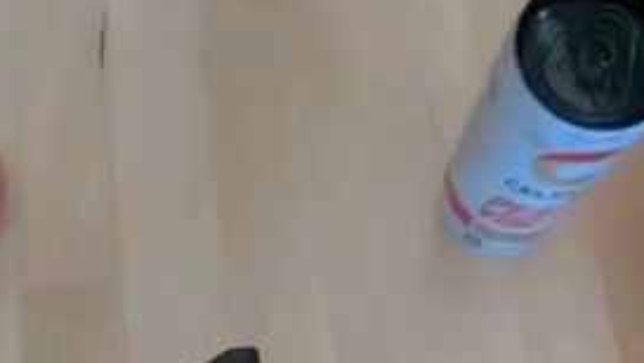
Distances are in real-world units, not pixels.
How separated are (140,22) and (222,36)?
4.3cm

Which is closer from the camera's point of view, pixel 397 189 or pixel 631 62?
pixel 631 62

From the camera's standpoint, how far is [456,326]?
366 millimetres

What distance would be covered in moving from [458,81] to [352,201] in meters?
0.089

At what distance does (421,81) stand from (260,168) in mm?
97

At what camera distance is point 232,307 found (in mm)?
368

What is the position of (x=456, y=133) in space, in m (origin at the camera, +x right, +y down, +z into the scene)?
(0.071, -0.025, 0.402)

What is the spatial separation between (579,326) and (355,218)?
124 mm

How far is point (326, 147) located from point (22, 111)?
0.150 metres

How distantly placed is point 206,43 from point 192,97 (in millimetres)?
31

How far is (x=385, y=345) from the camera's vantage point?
363 mm

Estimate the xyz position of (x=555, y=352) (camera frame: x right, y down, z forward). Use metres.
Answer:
(0.115, 0.083, 0.362)

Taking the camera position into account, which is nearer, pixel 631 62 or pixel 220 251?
pixel 631 62

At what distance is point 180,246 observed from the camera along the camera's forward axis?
0.378 m

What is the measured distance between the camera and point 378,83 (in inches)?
16.17

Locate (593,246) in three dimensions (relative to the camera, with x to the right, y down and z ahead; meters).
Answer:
(0.139, 0.033, 0.382)

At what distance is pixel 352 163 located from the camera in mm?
395

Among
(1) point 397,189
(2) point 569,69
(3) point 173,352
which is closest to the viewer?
(2) point 569,69

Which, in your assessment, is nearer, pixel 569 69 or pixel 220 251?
pixel 569 69

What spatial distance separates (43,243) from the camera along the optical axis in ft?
1.238

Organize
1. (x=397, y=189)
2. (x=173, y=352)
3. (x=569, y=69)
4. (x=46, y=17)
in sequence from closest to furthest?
(x=569, y=69), (x=173, y=352), (x=397, y=189), (x=46, y=17)

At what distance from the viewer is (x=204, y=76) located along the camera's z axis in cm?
41.0

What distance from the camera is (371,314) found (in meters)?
0.368
